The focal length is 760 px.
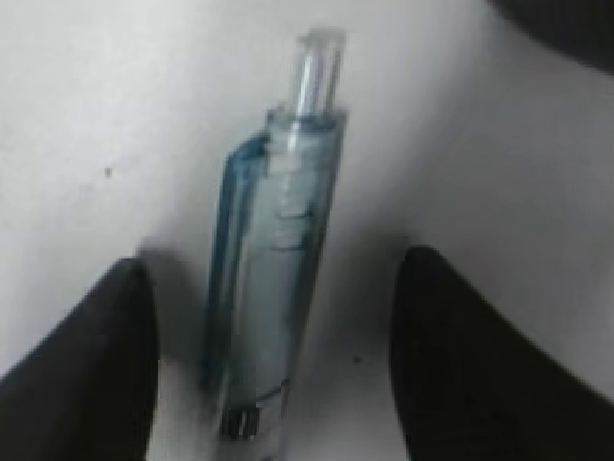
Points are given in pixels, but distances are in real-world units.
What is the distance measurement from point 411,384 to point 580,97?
0.152 ft

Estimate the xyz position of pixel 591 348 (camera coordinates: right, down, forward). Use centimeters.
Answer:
(4.1, 1.7, 11.5)

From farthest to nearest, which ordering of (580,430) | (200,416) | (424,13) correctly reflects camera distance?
(200,416) > (424,13) > (580,430)

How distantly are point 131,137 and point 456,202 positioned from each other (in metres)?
0.047

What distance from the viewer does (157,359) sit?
0.121 m

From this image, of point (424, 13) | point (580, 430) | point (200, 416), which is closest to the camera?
point (580, 430)

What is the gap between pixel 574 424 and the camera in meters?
0.078

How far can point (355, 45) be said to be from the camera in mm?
100

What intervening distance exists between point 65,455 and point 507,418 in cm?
4.3

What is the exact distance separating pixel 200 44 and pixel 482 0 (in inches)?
1.49

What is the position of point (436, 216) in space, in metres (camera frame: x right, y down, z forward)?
(0.018, -0.002, 0.109)

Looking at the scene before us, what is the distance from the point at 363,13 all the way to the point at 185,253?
0.141 feet

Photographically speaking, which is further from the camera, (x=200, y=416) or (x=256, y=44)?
(x=200, y=416)

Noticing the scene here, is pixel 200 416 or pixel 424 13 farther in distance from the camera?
pixel 200 416

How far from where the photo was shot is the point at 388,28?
0.099 m

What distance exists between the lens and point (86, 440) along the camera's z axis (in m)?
0.082

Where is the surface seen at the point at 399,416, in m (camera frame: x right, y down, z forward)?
(0.014, 0.028, 0.120)

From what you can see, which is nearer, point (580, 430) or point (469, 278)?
point (580, 430)

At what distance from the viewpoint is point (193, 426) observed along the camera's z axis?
0.123 m

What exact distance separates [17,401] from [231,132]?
0.044 metres

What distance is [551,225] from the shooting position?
109 mm

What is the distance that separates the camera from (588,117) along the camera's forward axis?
10.3 cm

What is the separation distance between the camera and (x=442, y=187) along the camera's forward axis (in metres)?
0.107
